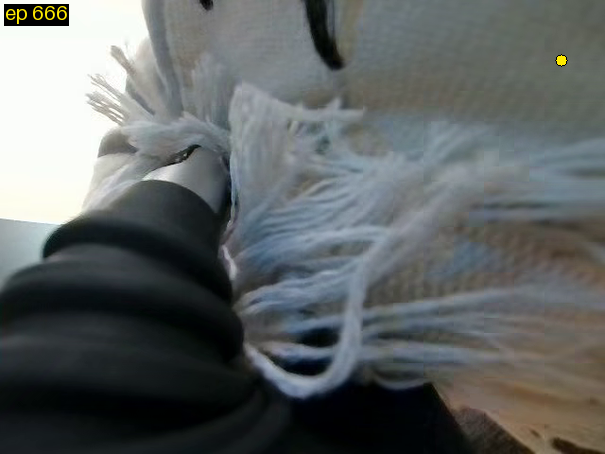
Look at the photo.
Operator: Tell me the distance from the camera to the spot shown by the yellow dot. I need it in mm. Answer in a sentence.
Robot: In camera coordinates, the spot shown by the yellow dot has a depth of 52 millimeters.
